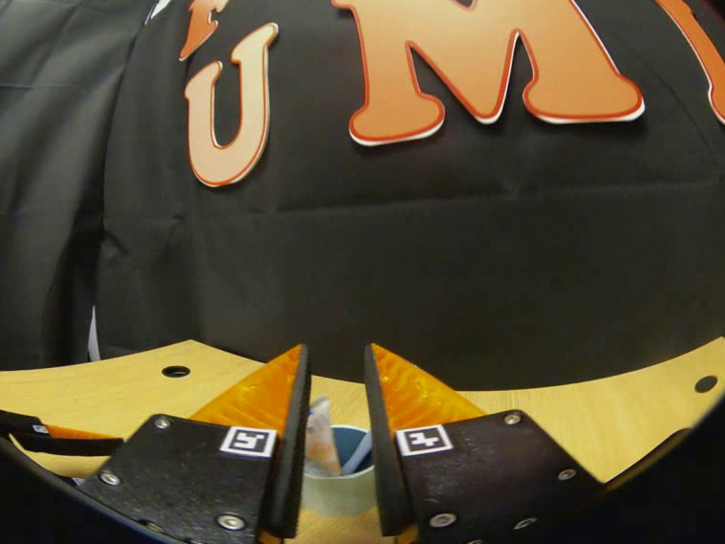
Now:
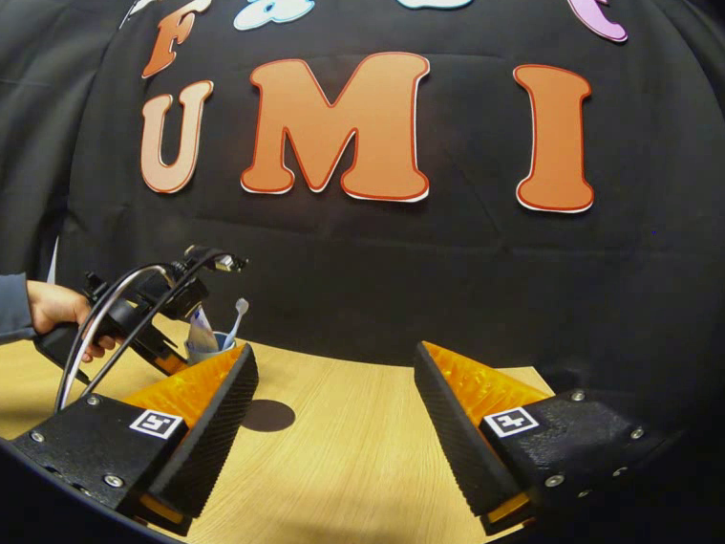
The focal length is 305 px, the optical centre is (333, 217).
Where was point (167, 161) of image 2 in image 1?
[225, 139]
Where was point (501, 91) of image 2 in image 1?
[637, 1]
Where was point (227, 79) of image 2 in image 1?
[295, 19]
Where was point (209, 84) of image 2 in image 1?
[271, 27]
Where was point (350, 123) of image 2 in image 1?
[507, 24]
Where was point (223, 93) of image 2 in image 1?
[295, 30]
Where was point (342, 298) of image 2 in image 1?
[552, 303]
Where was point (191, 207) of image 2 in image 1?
[269, 198]
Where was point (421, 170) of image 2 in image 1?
[625, 76]
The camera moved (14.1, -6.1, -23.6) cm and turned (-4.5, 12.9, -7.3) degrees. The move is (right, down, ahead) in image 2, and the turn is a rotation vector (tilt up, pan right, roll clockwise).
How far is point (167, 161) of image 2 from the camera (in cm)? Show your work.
Same point in image 1: (225, 139)
Lens distortion: too large to triangulate
Depth: about 66.2 cm
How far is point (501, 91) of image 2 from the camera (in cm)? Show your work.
Same point in image 1: (637, 1)
Lens distortion: too large to triangulate
Depth: about 41.0 cm
